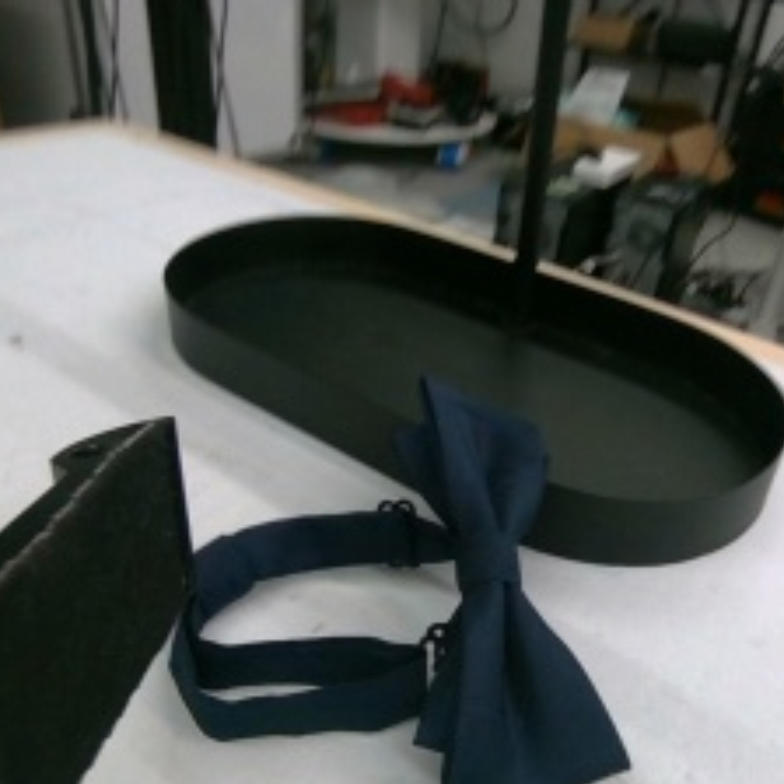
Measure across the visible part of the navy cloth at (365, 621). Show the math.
Physical size ≈ 9.3 cm
Edges: (173, 673), (521, 580)
Size in pixels = √((521 − 173)² + (673 − 580)²) = 360 px
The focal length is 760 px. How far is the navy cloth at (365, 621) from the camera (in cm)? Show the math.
Depth = focal length × physical size / size in pixels = 760 × 9.3 / 360 = 19.6 cm
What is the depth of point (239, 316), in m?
0.383
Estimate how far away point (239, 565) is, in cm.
22.5
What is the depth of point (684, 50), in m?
2.685
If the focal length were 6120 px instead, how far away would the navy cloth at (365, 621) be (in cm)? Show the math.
Depth = focal length × physical size / size in pixels = 6120 × 9.3 / 360 = 158.1 cm
